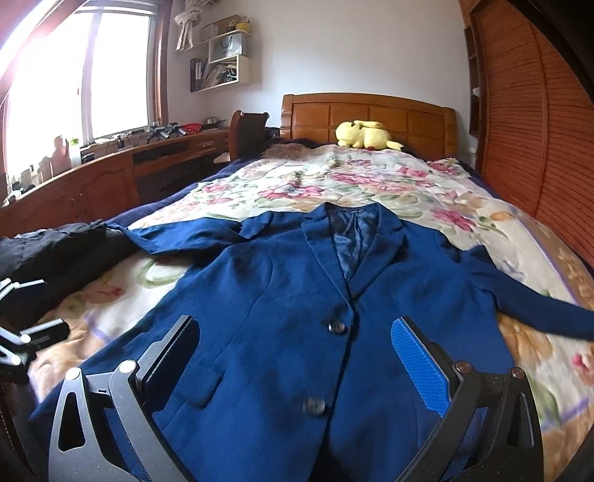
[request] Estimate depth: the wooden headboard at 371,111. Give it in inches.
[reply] 56.5 in
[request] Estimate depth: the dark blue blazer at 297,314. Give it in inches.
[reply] 10.5 in
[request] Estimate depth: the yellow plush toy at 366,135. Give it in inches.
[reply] 51.9 in
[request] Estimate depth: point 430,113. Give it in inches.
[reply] 50.6 in
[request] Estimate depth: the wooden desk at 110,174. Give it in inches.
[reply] 33.5 in
